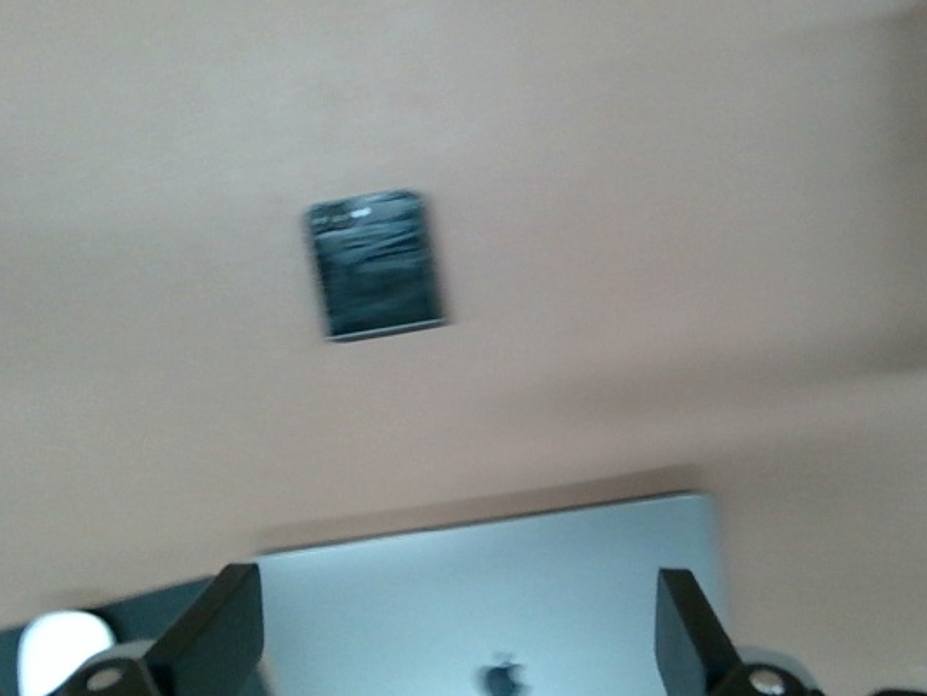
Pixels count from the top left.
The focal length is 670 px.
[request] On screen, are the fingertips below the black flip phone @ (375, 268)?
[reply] yes
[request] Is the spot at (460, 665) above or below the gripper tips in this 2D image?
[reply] below
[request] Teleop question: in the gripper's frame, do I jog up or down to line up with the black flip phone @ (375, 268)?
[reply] up
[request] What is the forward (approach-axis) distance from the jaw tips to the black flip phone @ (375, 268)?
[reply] around 0.27 m
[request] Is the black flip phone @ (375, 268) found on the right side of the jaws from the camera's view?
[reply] no
